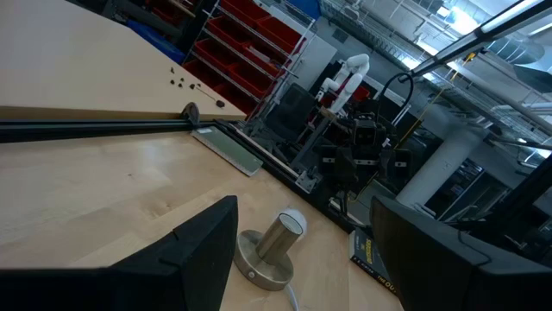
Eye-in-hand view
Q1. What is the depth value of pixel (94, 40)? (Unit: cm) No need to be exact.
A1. It's 76 centimetres away.

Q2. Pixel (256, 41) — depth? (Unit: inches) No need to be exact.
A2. About 139 inches from the camera.

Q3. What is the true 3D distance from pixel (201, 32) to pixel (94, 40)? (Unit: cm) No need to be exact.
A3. Approximately 308 centimetres.

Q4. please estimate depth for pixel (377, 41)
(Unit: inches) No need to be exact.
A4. Around 184 inches.

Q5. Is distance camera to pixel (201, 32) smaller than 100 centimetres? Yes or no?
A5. No.

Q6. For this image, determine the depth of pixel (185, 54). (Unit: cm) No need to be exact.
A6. It's roughly 351 centimetres from the lens.

